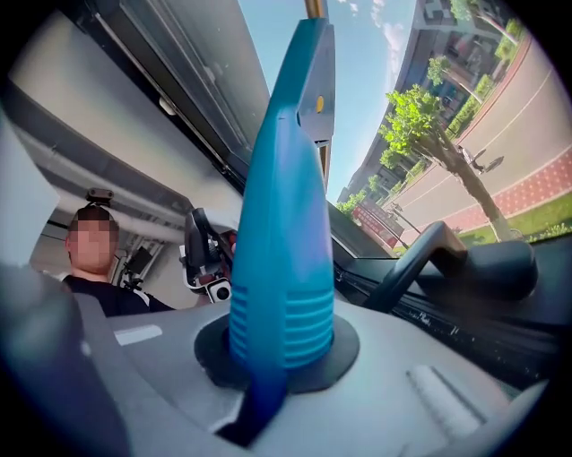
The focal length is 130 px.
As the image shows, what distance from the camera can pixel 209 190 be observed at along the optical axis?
68.9 cm

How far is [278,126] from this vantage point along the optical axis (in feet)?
0.201

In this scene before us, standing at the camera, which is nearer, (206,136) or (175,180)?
(206,136)

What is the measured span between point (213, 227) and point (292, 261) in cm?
12.6

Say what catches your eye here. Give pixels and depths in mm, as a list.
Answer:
- blue handle [284, 251]: 53 mm

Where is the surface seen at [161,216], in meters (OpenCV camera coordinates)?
(-0.915, -0.085, 0.789)

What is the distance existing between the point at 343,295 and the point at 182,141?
0.955 meters

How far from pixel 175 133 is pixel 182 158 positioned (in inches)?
5.23

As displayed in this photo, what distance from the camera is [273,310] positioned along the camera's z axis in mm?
50

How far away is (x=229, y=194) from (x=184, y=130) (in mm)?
361

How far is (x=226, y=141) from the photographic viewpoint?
56.1cm

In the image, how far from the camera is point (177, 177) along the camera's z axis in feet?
1.881

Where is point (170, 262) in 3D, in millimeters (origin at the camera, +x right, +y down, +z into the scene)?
(-1955, 583, 1863)

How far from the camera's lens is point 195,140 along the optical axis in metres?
0.416

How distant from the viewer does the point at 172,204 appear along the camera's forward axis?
846 millimetres

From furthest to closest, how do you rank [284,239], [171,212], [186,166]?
[171,212], [186,166], [284,239]

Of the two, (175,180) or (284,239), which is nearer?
(284,239)

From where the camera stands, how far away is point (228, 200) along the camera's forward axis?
654 mm
